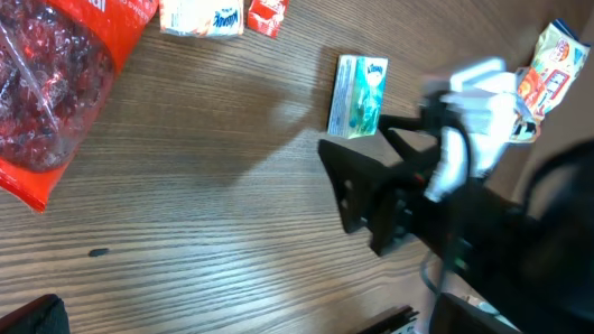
Question: Suppose a robot drags the red bag at (10, 49) a little to the right. Relative to the image, is that toward the centre or away from the centre?
Answer: Toward the centre.

Question: Relative to the red bag at (10, 49), is steering to the right a move away from or toward it?
Answer: Away from.

